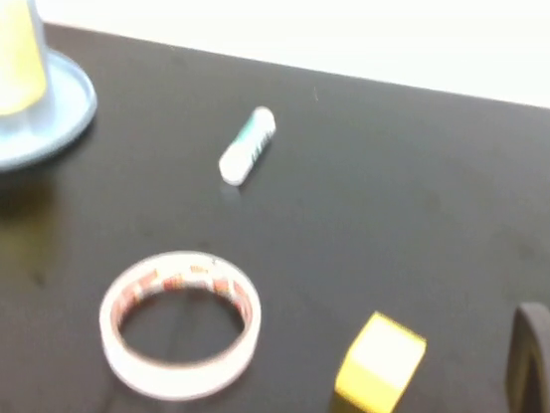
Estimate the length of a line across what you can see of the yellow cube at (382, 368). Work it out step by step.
True size ≈ 3.8 cm
Endpoints: (348, 349), (409, 383)
Size in the image = √((409 − 348)² + (383 − 349)²) = 70 px
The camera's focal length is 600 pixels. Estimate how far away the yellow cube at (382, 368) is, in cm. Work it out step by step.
Distance = focal length × true size ÷ size in the image = 600 × 3.8 ÷ 70 = 32.6 cm
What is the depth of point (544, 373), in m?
0.087
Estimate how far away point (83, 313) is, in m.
0.386
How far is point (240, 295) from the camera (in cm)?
39.1
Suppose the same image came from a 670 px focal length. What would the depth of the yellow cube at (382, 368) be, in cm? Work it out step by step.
Distance = focal length × true size ÷ size in the image = 670 × 3.8 ÷ 70 = 36.4 cm
